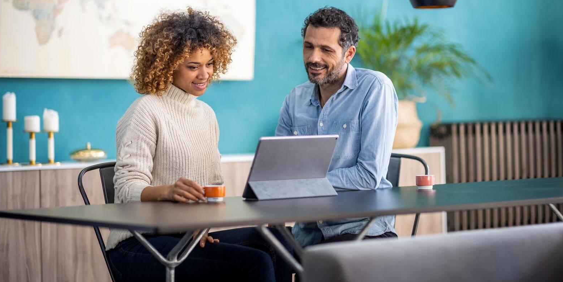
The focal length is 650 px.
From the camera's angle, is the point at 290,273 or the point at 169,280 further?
the point at 290,273

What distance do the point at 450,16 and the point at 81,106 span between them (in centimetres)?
276

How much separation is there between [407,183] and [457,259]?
289cm

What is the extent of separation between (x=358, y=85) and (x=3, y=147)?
2.14 meters

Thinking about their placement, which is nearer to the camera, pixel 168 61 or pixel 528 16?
pixel 168 61

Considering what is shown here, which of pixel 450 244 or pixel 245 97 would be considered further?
pixel 245 97

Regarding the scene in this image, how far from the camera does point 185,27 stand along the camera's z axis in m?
2.34

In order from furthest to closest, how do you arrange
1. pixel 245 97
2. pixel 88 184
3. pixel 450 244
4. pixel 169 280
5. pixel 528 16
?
pixel 528 16 → pixel 245 97 → pixel 88 184 → pixel 169 280 → pixel 450 244

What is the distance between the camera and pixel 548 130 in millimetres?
5077

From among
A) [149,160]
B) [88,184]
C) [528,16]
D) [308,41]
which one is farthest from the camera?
[528,16]

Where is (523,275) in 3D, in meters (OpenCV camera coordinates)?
(0.57, 0.31, 1.54)

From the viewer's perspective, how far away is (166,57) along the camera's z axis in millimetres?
2289

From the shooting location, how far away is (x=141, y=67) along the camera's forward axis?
92.5 inches

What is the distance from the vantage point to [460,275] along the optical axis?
1.44 meters

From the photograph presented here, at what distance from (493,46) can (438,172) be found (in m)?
1.31

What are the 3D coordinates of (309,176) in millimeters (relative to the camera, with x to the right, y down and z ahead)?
(89, 112, 2059)

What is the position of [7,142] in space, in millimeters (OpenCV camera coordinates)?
(-1450, 10, 3464)

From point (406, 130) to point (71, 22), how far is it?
2.18m

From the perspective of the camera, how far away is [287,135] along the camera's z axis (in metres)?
2.68

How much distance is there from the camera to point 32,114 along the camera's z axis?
367 cm

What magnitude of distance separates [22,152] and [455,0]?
244cm

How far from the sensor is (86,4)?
12.2 ft

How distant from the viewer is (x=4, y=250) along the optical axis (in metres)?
3.25
